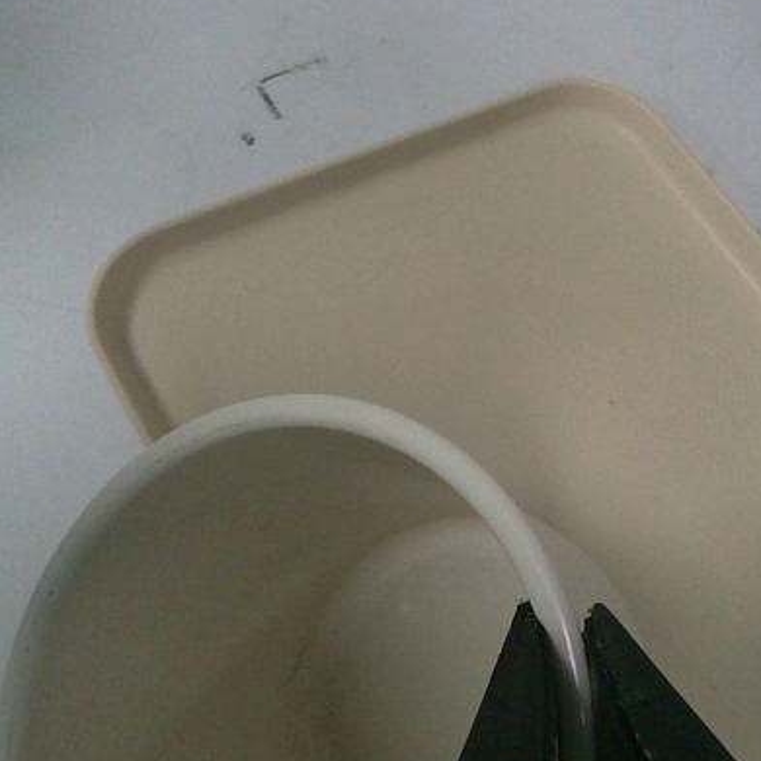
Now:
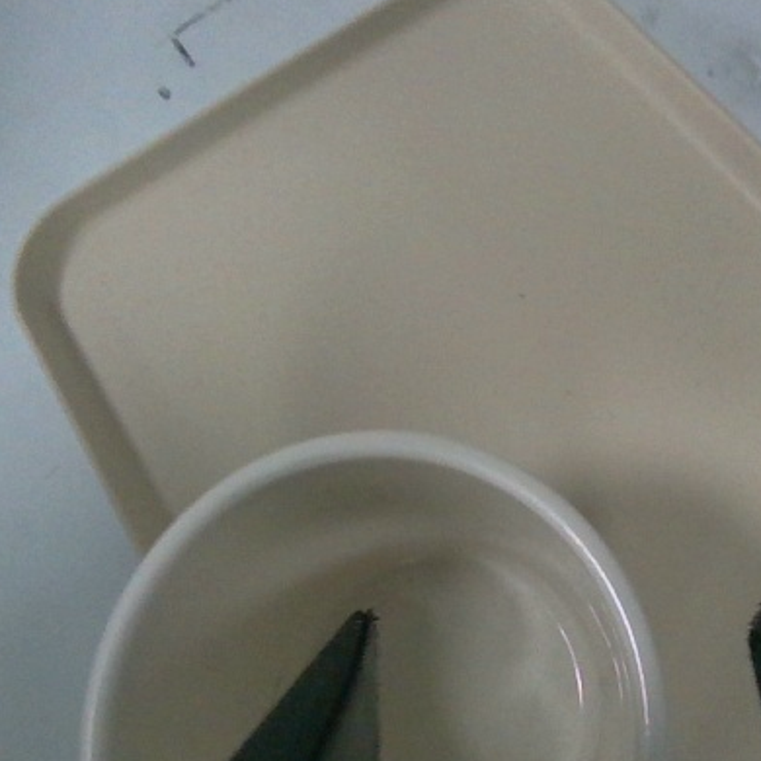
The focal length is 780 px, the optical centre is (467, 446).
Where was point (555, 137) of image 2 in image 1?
[634, 263]
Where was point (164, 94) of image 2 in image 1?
[248, 140]
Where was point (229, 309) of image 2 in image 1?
[320, 373]
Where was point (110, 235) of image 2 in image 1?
[189, 274]
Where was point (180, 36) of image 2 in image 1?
[266, 86]
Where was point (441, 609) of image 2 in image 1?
hidden
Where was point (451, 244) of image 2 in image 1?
[543, 345]
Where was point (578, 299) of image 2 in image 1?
[658, 416]
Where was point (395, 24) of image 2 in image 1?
[490, 126]
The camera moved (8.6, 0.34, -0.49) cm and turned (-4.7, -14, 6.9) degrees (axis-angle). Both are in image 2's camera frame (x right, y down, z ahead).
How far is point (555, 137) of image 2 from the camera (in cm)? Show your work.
Match in image 1: (634, 263)
Lens distortion: small
With the camera's turn undone = (634, 263) rotated by (4.7, 14, -6.9) degrees = (825, 141)
Shift in x = 825 - 555 = 270 px
Pixels from centre = 825 - 467 = 358 px
Depth = (focal length * move right - pixels from centre * move ahead) / shift = (780 * 8.6 - 358 * (-0.49)) / 270 = (6708 - (-175.42)) / 270 = 6883.42 / 270 = 25.5 cm
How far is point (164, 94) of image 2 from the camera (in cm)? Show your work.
Match in image 1: (248, 140)
Lens distortion: small
With the camera's turn undone = (248, 140) rotated by (4.7, 14, -6.9) degrees = (402, 96)
Shift in x = 402 - 164 = 238 px
Pixels from centre = 402 - 467 = -65 px
Depth = (focal length * move right - pixels from centre * move ahead) / shift = (780 * 8.6 - (-65) * (-0.49)) / 238 = (6708 - 31.85) / 238 = 6676.15 / 238 = 28.1 cm
